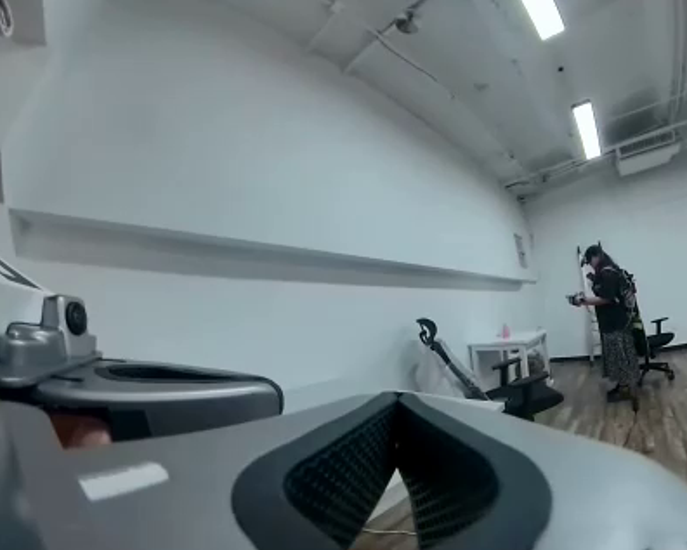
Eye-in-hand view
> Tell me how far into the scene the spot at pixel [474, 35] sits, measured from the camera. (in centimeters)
Close to 155.6cm.
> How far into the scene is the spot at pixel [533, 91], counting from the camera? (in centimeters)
I'd say 196.6cm.
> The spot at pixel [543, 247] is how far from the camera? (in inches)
Approximately 143.0in.
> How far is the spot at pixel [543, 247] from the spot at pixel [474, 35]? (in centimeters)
Straight line: 356.5cm.
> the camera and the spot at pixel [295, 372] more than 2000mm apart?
no
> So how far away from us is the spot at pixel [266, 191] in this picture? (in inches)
53.8in from the camera.
